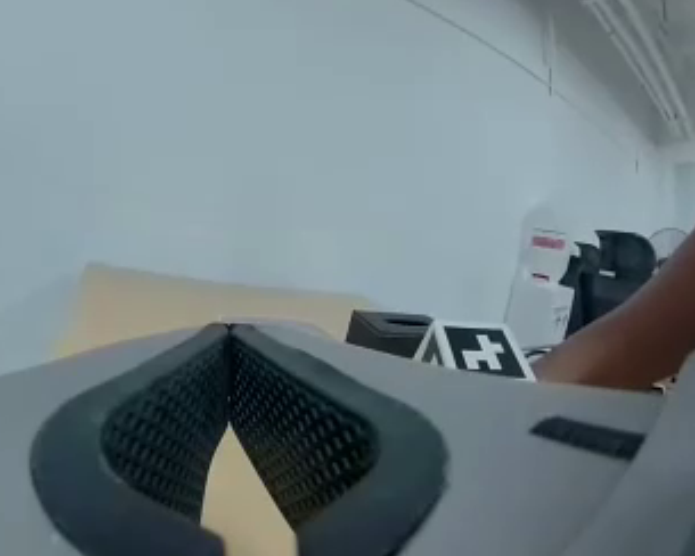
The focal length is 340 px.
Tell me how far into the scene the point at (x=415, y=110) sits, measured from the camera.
147.1 cm.
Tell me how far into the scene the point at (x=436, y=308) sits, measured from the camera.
183.9 cm.
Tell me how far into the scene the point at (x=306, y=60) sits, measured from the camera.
111.7 cm.
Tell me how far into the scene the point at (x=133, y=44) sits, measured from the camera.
76.0 cm.
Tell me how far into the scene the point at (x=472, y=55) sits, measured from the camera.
163.1 cm.
